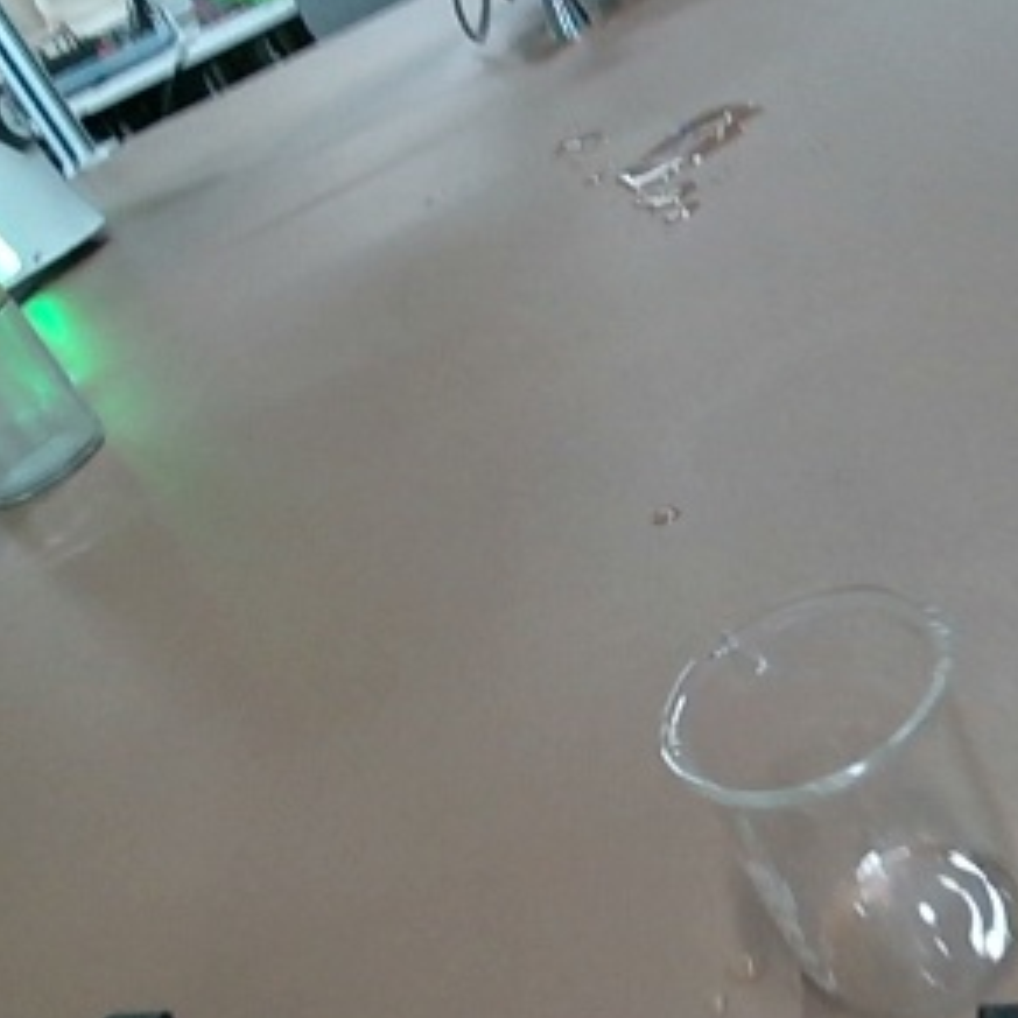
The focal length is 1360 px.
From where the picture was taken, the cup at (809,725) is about 303 millimeters away.
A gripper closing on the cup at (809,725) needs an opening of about 50 millimeters.
